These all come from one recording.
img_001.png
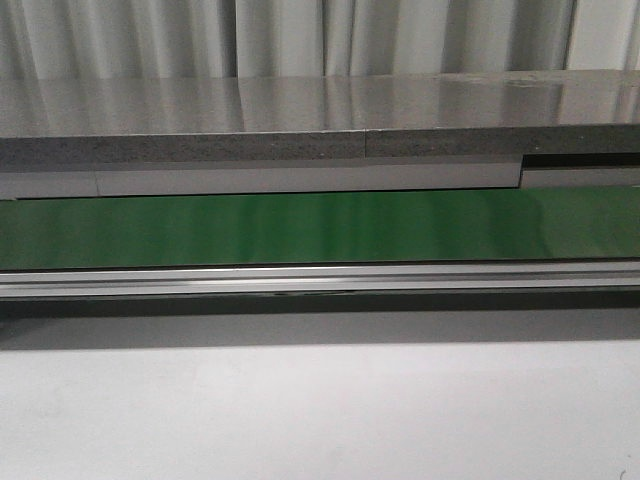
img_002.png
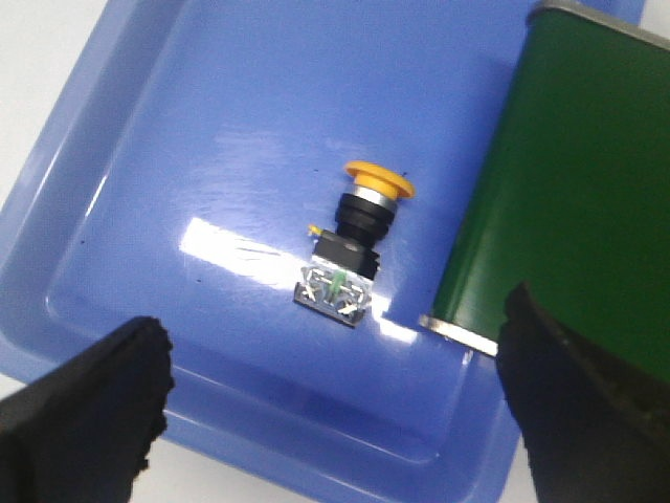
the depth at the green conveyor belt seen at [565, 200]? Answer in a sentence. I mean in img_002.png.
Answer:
The image puts the green conveyor belt seen at [565, 200] at a depth of 8.2 inches.
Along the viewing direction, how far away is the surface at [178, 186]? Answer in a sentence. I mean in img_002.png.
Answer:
The camera is separated from the surface at [178, 186] by 10.8 inches.
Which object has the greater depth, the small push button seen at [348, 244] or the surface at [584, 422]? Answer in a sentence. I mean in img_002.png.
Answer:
Of the small push button seen at [348, 244] and the surface at [584, 422], the more remote from the camera is the small push button seen at [348, 244].
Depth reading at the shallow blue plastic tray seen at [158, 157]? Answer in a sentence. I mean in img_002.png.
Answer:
The range from the camera to the shallow blue plastic tray seen at [158, 157] is 10.9 inches.
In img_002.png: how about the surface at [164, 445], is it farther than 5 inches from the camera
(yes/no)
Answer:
Yes
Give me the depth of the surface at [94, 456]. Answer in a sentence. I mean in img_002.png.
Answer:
The surface at [94, 456] sits 3.3 inches from the camera.
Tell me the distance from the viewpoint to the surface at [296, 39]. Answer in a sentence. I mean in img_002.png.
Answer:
The estimated depth of the surface at [296, 39] from the camera is 11.4 inches.
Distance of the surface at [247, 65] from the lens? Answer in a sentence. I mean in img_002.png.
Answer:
Along the camera's viewing axis, the surface at [247, 65] is 11.3 inches out.
